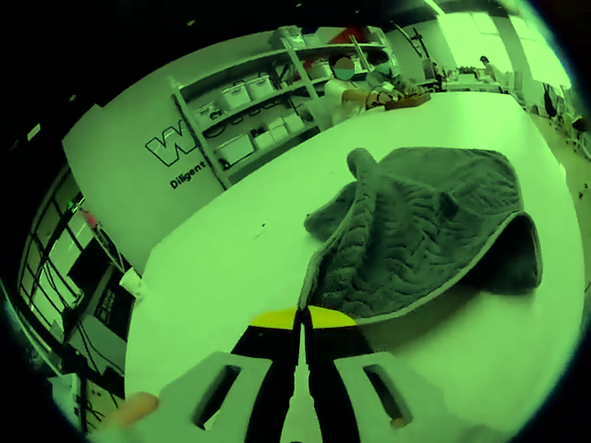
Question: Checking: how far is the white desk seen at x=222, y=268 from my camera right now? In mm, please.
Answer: 368 mm

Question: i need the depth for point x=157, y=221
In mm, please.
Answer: 2029 mm

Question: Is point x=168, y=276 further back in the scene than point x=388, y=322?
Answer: Yes

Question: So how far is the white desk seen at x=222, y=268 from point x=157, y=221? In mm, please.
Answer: 2350 mm

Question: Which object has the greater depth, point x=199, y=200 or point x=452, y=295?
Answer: Point x=199, y=200

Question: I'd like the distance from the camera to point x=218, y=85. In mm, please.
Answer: 2010 mm

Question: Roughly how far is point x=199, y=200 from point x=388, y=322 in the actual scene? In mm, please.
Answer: 2625 mm

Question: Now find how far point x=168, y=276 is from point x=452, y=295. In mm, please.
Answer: 617 mm

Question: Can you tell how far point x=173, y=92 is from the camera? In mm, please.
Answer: 1761 mm

